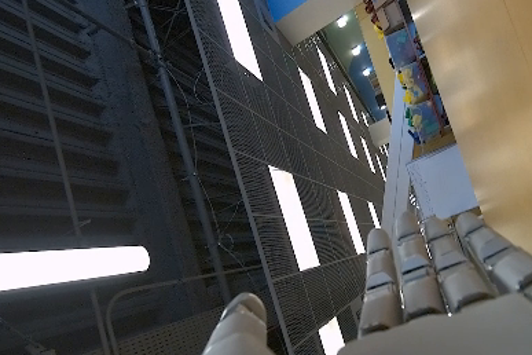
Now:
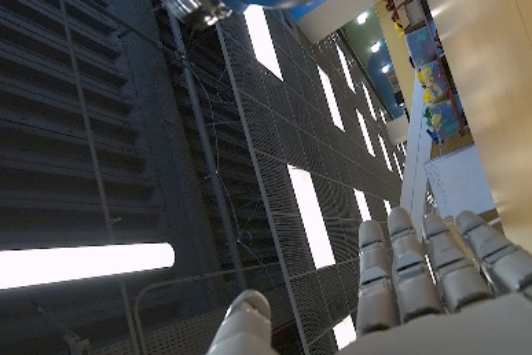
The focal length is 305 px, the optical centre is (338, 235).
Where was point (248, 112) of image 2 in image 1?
[227, 113]
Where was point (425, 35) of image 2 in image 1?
[405, 36]
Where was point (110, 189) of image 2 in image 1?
[81, 193]
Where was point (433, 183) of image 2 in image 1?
[415, 183]
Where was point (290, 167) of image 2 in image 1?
[272, 168]
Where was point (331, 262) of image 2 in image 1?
[316, 263]
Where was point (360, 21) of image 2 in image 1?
[341, 24]
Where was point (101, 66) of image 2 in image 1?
[69, 65]
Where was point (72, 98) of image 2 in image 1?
[38, 98]
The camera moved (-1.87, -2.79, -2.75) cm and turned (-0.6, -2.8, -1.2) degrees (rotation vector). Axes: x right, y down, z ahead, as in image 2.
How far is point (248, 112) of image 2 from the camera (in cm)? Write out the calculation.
Same point in image 1: (227, 113)
Lens distortion: small, but non-square pixels can throw off triangulation
Depth ≈ 329.2 cm
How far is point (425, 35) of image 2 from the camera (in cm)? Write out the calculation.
Same point in image 1: (405, 36)
Lens distortion: small, but non-square pixels can throw off triangulation
Depth ≈ 475.7 cm
